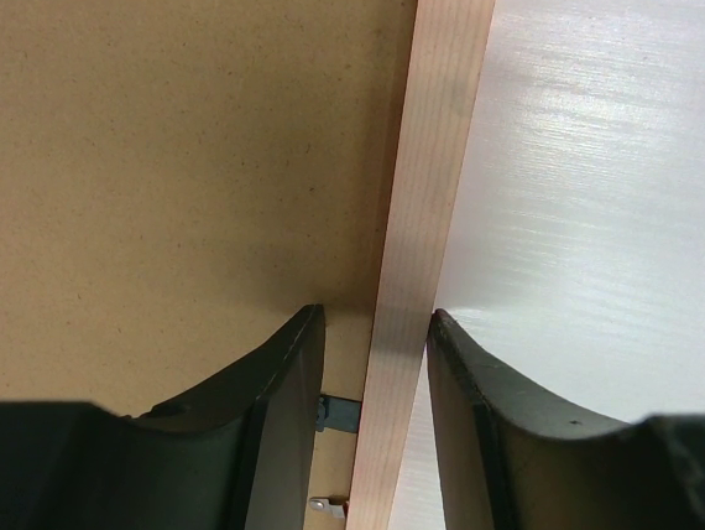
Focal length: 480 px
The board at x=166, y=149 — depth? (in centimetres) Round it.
I'd say 13 cm.

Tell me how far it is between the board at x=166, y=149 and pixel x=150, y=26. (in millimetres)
The distance is about 30 mm.

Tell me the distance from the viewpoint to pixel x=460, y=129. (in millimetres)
114 mm, roughly.

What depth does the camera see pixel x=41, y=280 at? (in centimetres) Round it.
Looks like 16 cm.

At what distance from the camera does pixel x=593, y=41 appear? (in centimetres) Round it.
Estimated at 11 cm.

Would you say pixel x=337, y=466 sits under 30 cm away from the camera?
Yep.

